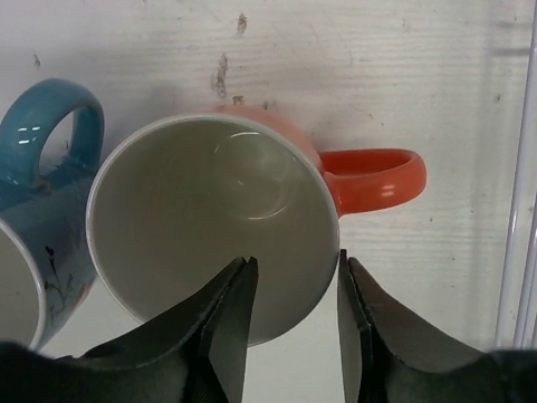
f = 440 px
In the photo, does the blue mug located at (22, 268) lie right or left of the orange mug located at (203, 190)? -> left
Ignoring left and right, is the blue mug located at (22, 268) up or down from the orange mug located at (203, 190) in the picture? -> down
